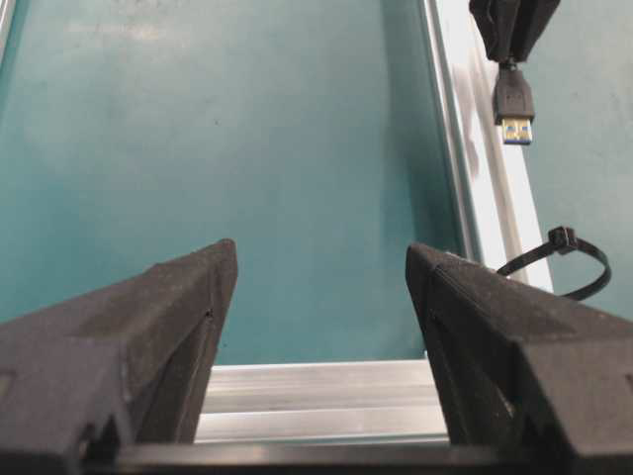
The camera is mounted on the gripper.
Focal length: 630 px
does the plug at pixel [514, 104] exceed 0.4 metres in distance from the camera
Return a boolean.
False
